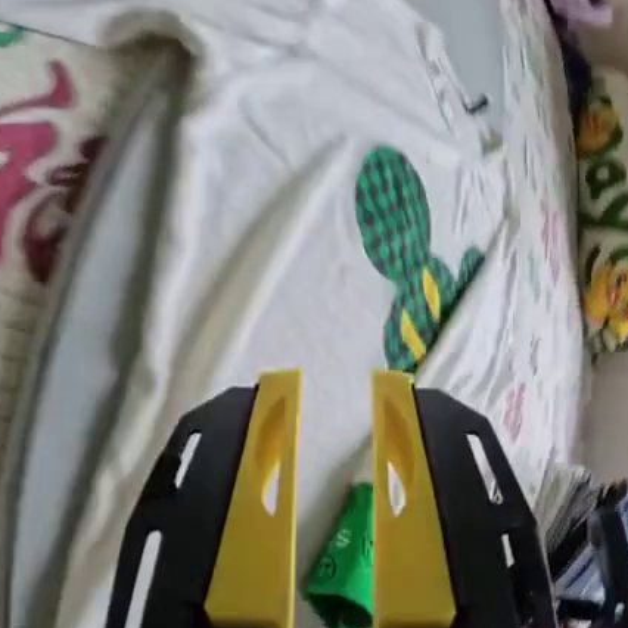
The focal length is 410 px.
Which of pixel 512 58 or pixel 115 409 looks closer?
pixel 115 409

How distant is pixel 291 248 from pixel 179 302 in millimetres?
76

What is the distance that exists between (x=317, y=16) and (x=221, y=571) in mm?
329

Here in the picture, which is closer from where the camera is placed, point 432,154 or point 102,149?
point 102,149

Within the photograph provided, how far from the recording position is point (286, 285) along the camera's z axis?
232mm

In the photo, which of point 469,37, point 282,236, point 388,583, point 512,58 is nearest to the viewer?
point 388,583

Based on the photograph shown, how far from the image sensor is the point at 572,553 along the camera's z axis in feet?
2.195

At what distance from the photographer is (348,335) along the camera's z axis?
26.9 centimetres

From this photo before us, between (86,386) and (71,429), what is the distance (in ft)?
0.059

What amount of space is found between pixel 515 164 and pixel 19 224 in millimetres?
666

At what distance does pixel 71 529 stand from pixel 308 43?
309mm

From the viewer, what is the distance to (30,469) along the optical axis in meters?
0.130

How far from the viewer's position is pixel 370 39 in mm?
305

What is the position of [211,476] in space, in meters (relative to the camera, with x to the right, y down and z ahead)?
(-0.022, 0.034, 0.083)

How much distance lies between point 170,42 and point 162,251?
12.3cm

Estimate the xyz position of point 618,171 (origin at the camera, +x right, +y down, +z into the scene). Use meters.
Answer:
(0.896, -0.456, 1.002)

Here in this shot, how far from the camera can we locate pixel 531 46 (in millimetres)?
830

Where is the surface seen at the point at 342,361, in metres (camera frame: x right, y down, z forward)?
(0.019, 0.031, 0.265)

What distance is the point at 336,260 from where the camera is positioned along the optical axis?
26.4 centimetres

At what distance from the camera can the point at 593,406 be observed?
132.9 centimetres

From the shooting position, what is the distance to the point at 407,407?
0.336ft

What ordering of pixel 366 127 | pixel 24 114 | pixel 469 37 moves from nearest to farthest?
pixel 24 114 < pixel 366 127 < pixel 469 37

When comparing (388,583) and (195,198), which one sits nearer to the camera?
(388,583)
